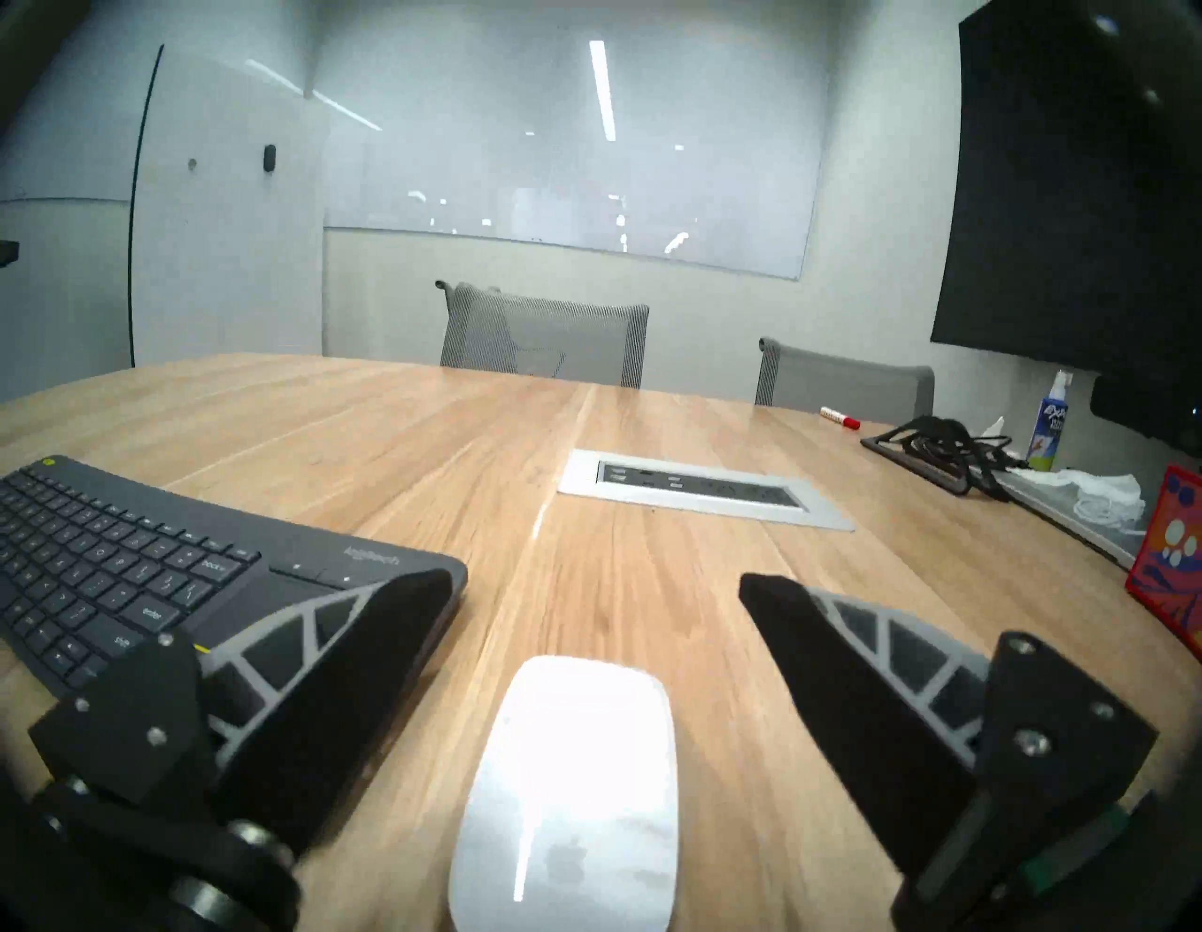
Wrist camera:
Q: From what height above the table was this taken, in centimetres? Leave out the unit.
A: 14.0
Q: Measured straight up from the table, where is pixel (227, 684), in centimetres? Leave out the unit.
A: 8.3
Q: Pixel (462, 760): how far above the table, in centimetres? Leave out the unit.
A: 0.0
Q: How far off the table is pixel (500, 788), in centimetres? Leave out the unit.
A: 1.9
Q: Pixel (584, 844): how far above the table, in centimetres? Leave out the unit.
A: 1.8
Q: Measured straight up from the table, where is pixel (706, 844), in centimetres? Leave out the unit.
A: 0.0
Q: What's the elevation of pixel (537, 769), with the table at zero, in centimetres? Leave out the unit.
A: 2.0
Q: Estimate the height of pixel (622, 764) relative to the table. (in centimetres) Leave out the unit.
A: 1.9
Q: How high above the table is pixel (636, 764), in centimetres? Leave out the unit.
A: 1.9
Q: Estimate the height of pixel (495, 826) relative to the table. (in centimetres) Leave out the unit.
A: 1.8
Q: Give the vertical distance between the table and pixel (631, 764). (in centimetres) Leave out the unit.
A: 1.9
